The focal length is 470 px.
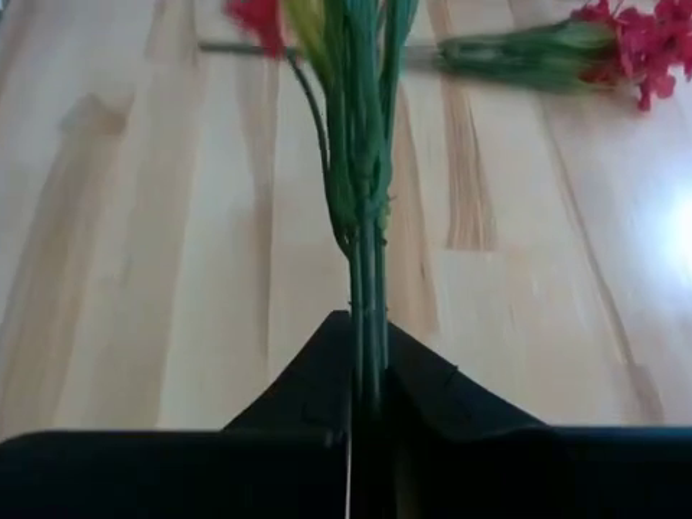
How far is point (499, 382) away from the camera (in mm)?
235

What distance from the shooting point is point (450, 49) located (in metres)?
0.343

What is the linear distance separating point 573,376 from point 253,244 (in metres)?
0.178

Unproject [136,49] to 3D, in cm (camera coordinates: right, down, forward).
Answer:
(-14.0, -14.0, 30.1)

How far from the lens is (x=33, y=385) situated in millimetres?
198

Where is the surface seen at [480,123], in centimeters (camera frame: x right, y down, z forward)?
(9.0, -9.2, 31.8)

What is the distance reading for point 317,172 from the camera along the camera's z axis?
0.279m

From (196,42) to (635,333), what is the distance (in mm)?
325

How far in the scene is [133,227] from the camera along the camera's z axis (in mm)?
241

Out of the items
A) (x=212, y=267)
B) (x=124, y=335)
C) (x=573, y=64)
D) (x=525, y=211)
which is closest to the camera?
(x=124, y=335)

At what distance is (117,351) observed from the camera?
211 mm

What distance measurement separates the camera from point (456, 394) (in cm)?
6.8

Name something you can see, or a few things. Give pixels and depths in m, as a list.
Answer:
- red flower sprig [351, 172]: 0.095 m

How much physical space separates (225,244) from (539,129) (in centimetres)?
22.6

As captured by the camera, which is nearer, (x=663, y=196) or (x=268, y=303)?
(x=268, y=303)

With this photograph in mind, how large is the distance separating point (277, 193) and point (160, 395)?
0.406 ft

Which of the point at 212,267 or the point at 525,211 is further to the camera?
the point at 525,211

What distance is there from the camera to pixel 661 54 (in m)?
0.330
